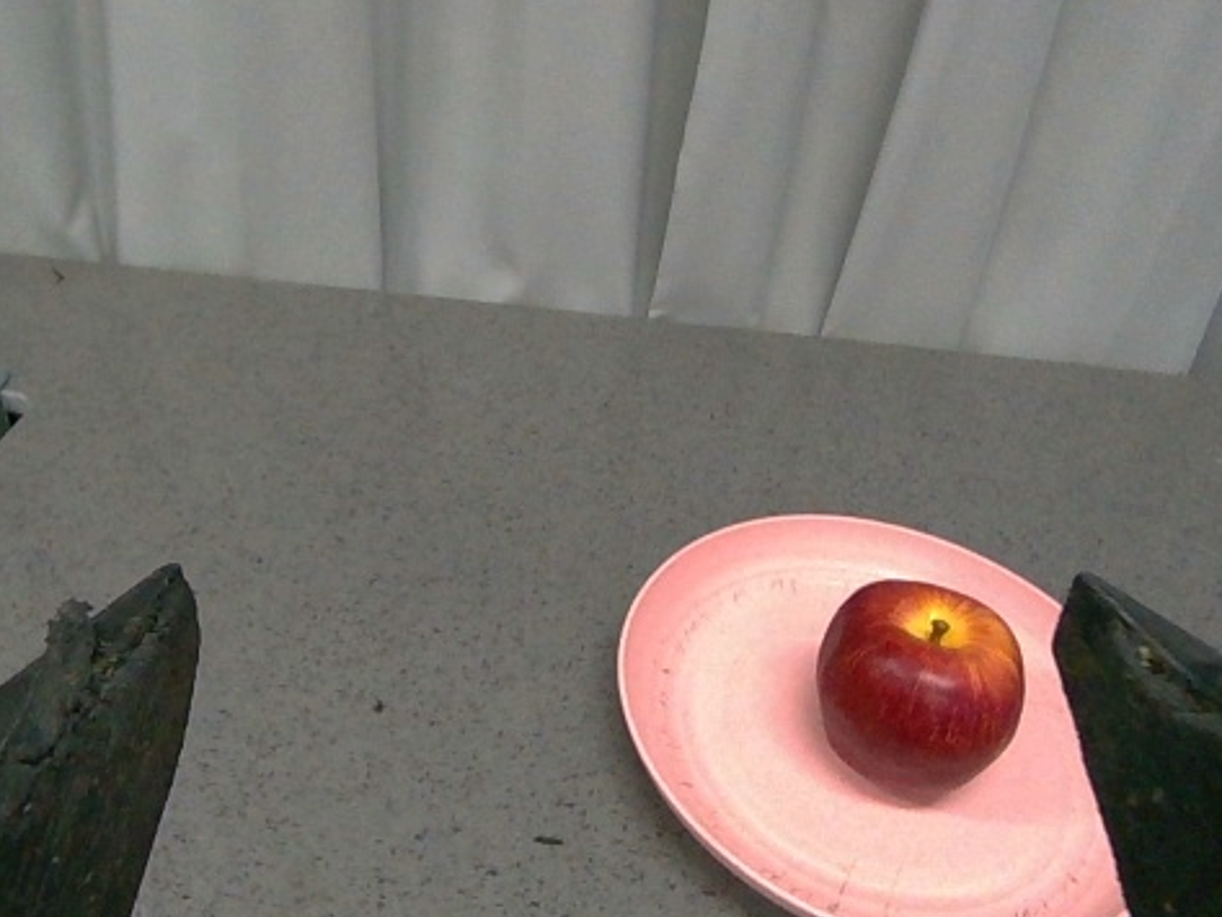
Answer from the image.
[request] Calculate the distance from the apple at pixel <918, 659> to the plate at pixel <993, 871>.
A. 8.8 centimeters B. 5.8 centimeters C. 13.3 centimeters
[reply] A. 8.8 centimeters
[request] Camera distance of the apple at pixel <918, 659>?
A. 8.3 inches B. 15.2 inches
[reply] B. 15.2 inches
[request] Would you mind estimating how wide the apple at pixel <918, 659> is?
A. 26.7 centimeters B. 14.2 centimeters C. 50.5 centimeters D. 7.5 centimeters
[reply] D. 7.5 centimeters
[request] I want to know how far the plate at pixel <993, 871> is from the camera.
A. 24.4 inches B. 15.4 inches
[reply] B. 15.4 inches
